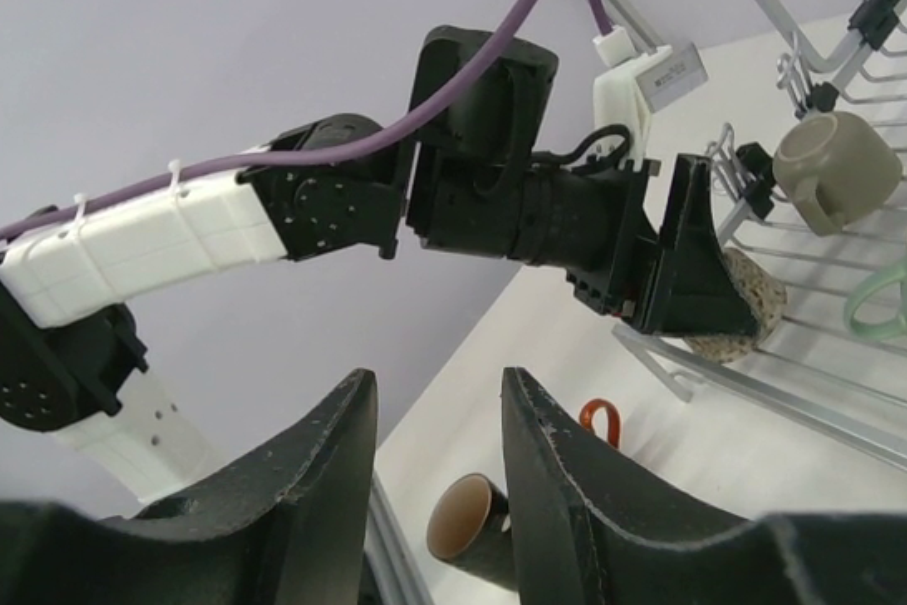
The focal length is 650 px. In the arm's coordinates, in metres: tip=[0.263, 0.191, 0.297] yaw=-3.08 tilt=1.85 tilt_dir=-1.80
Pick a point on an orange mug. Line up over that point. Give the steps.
Orange mug: pixel (593, 406)
Spot straight below the gripper: below the image
Offset right in the image ≈ -0.069 m
Offset up in the image ≈ 0.269 m
Image right, in the arm's axes = (cos(yaw), sin(yaw)) = (cos(-3.08), sin(-3.08)) = (-0.998, -0.062)
Image up, in the arm's axes = (-sin(yaw), cos(yaw)) = (0.062, -0.998)
Move = offset right × image right + offset up × image up = -0.069 × (-0.998, -0.062) + 0.269 × (0.062, -0.998) = (0.086, -0.264) m
Goal = tip + move = (0.263, 0.191) + (0.086, -0.264) = (0.349, -0.073) m
Distance to move = √(0.086² + (-0.264)²) = 0.278 m
Lined up to begin with (within 0.02 m)? 0.278 ≥ 0.02, so no
